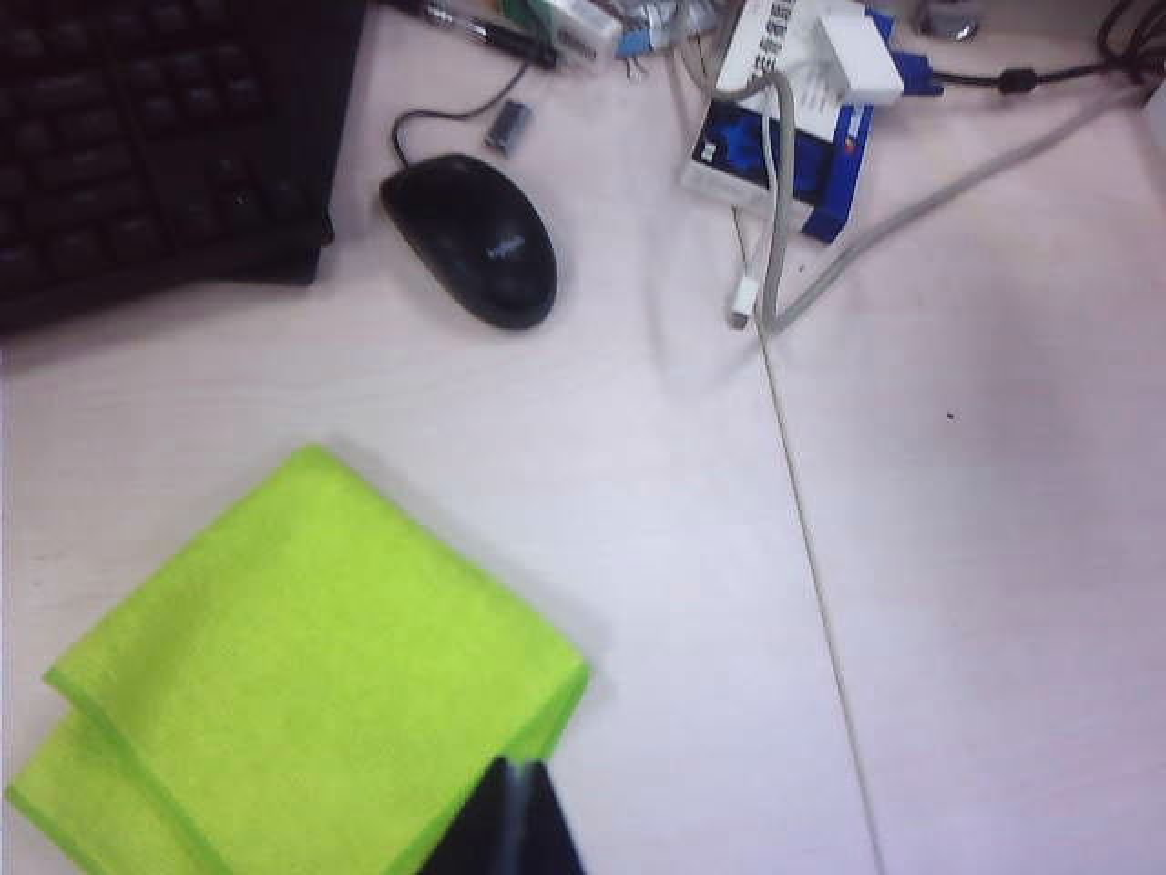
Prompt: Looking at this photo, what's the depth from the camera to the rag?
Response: 32.2 centimetres.

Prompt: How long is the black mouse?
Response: 10.3 centimetres.

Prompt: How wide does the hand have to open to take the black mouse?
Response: 6.1 centimetres.

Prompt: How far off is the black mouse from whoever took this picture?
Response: 39.9 centimetres.

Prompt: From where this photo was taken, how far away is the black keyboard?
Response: 37.4 centimetres.

